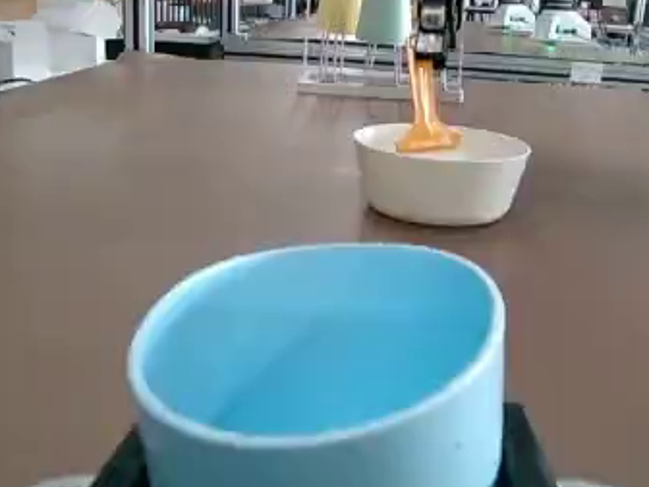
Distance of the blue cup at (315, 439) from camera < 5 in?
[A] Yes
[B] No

[A]

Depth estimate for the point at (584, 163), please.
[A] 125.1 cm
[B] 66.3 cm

[B]

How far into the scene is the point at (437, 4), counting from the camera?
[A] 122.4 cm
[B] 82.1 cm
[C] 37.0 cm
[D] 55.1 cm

[D]

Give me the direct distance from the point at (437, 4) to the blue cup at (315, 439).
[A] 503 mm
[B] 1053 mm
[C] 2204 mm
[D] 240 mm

[A]

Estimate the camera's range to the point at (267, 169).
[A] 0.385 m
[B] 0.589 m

[B]

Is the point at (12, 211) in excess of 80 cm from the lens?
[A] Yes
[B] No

[B]

